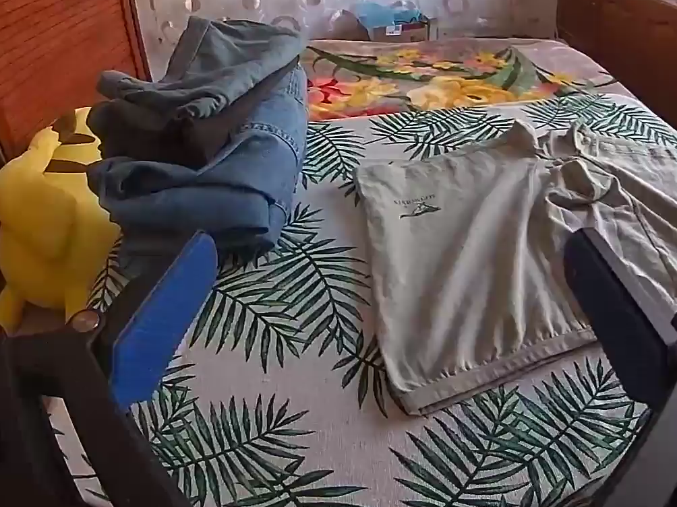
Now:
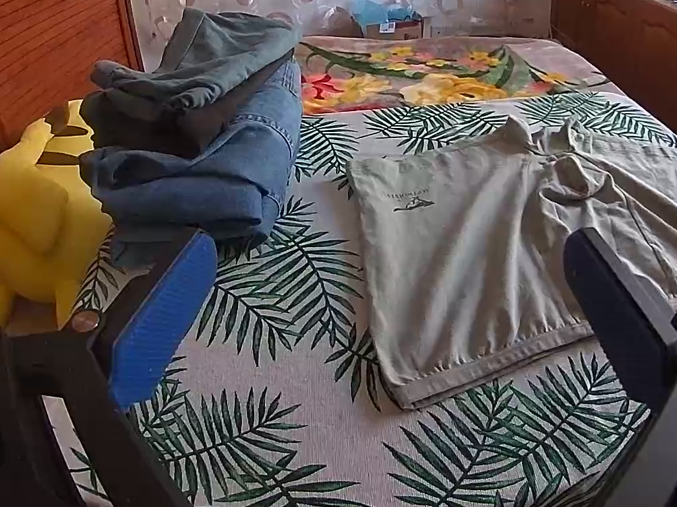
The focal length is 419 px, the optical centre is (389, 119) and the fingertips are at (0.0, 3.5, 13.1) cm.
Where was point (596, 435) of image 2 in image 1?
[601, 440]
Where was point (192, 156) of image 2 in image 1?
[198, 166]
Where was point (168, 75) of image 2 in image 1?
[174, 85]
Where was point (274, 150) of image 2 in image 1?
[280, 159]
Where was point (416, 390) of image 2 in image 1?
[422, 396]
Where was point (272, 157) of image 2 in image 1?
[279, 166]
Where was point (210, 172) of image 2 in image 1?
[217, 181]
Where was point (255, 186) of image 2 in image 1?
[262, 195]
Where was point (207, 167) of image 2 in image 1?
[213, 177]
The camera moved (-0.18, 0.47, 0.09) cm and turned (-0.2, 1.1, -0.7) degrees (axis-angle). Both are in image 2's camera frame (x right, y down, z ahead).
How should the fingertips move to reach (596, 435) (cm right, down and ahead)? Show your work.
In image 1: (601, 440)
Lens distortion: too large to triangulate
Estimated depth ≈ 16.6 cm
Right of the camera ≈ 11.9 cm
Down from the camera ≈ 18.3 cm
From the fingertips = (right, down, depth) − fingertips = (11.9, 18.3, 16.6) − (0.0, 3.5, 13.1) = (11.9, 14.8, 3.5) cm
Is that point where the fingertips would close? no
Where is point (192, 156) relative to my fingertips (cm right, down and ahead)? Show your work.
In image 1: (198, 166)
Lens distortion: too large to triangulate
Estimated depth ≈ 27.2 cm
Right of the camera ≈ -13.9 cm
Down from the camera ≈ 2.6 cm
From the fingertips = (right, down, depth) − fingertips = (-13.9, 2.6, 27.2) − (0.0, 3.5, 13.1) = (-13.9, -0.9, 14.1) cm
Is that point where the fingertips would close? no
